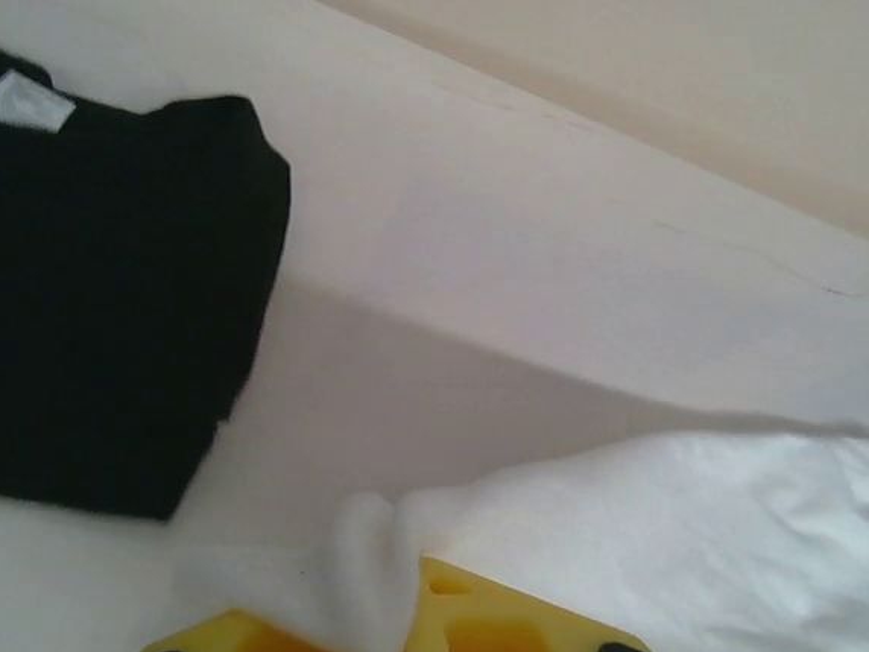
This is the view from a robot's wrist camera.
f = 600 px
(1) A vertical line starts at the photo's centre and slides sideways. To cross the black garment at (87,266) before reaching a side edge, which way should it slide, left or right?
1. left
2. right
Solution: 1
(2) To centre the black garment at (87,266) in view, should the wrist camera pan right or left?
1. left
2. right
Solution: 1
